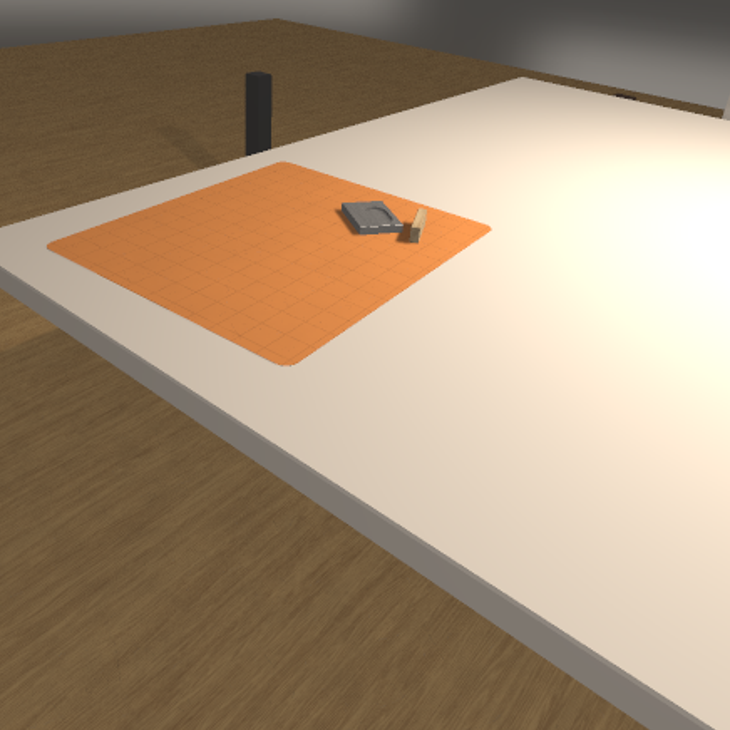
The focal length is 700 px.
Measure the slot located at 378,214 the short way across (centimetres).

2.7 cm

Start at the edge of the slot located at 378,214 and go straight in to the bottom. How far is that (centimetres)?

0.3 cm

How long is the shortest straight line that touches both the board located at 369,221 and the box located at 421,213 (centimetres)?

1.3 cm

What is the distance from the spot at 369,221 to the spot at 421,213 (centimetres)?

6.5 cm

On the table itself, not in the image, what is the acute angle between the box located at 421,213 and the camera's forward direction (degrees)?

9 deg

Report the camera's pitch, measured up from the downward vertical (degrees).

55 deg

